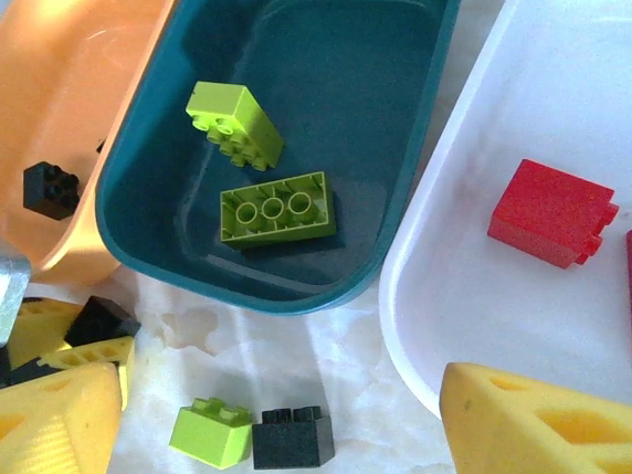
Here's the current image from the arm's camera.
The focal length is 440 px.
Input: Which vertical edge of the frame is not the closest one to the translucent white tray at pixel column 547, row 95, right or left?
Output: left
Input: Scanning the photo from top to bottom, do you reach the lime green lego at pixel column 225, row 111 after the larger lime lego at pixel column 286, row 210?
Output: no
